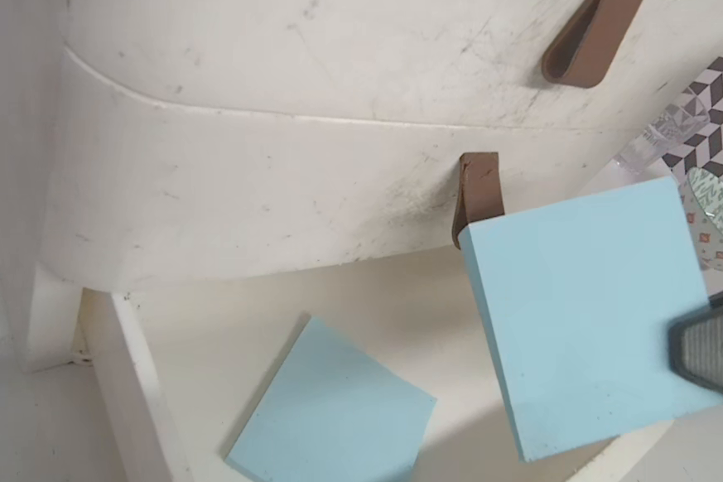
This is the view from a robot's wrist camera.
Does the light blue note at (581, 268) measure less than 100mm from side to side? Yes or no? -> Yes.
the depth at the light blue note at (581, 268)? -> Roughly 20.2cm.
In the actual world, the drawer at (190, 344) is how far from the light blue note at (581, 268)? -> Roughly 17.6cm.
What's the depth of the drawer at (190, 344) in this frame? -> Roughly 25.7cm.
